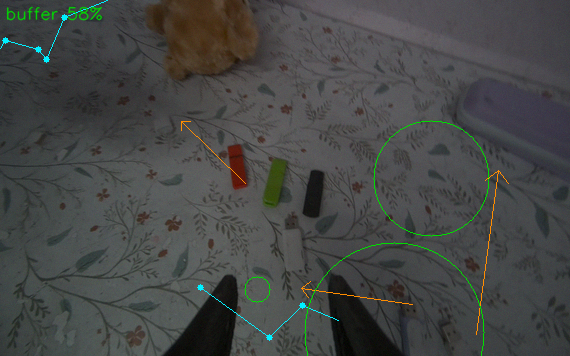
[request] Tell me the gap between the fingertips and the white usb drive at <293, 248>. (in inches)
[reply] around 4.6 inches
